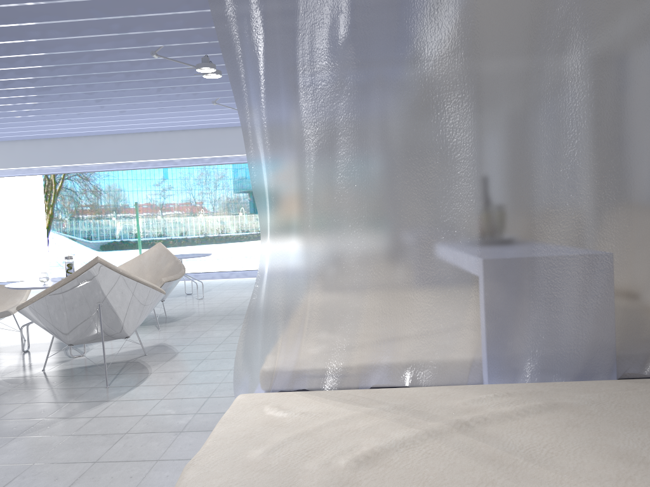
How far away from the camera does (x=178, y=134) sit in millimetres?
9080

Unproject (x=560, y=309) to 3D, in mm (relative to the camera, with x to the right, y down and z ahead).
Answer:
(747, 211, 1788)

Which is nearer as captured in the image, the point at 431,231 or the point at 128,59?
the point at 431,231

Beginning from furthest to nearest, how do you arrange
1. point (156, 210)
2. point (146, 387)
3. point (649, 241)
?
point (156, 210)
point (146, 387)
point (649, 241)

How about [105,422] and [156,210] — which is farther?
[156,210]

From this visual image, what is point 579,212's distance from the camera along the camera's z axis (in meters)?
1.75

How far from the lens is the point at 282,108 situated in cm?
177

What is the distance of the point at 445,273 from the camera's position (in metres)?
1.78

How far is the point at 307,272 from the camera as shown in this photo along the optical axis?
1.81m

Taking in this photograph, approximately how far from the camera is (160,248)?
5.59 m

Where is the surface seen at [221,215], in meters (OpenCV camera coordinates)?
(-2.00, -0.53, 10.90)

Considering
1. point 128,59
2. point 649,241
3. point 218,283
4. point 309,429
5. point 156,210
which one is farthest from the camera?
point 156,210

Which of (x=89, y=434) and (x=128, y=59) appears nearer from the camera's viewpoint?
(x=89, y=434)

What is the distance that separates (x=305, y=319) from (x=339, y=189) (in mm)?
433

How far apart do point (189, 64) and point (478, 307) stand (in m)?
4.04

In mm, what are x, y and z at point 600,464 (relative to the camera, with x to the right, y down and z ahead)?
(538, 432, 1098)

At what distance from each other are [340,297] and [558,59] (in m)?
1.01

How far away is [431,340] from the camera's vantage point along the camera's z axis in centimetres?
181

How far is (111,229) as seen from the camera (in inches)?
434

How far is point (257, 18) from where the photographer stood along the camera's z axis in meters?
1.74

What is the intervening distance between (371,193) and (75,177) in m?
10.6

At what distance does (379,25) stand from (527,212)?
0.75 m

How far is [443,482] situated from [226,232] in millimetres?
10109
